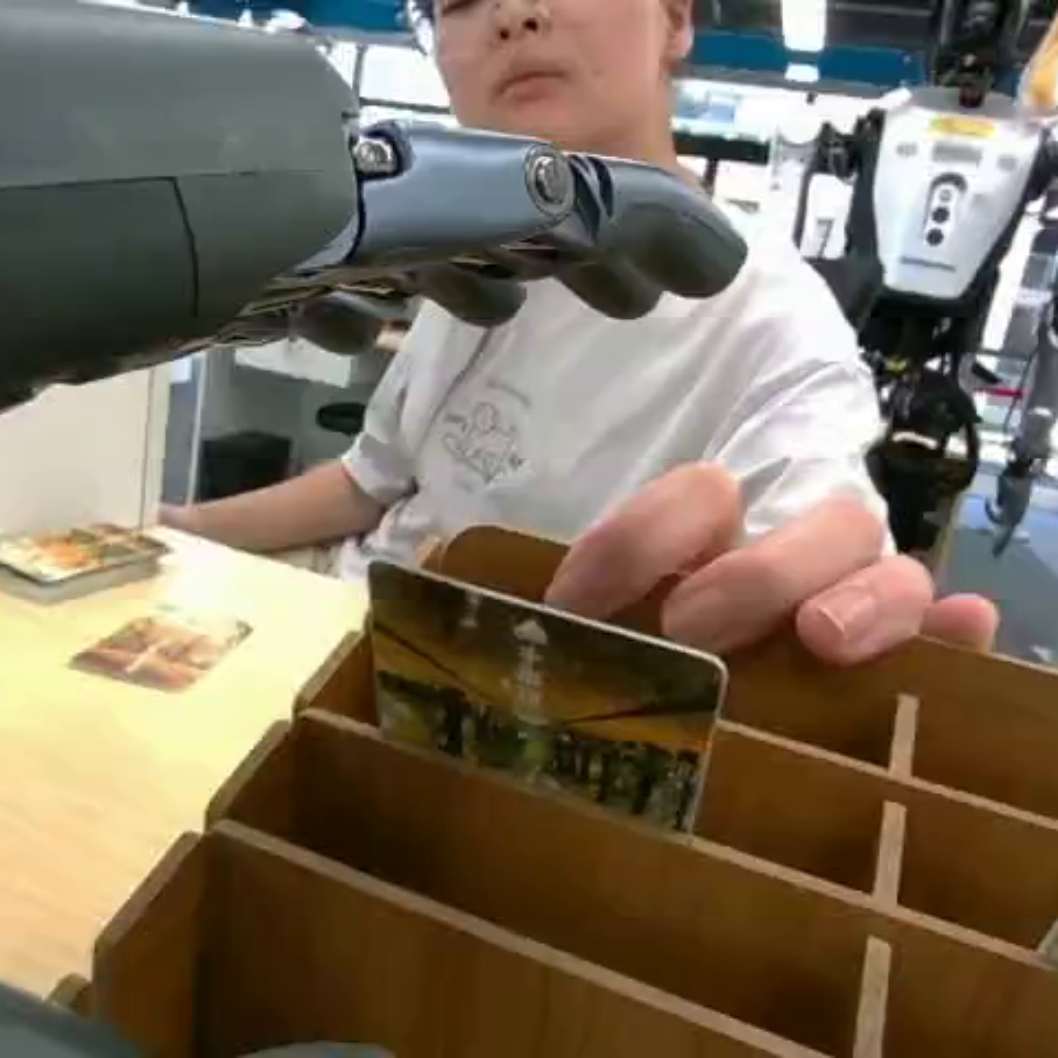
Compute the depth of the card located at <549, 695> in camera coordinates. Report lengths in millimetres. roughly 133 mm
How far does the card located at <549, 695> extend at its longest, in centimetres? roughly 5.0 cm
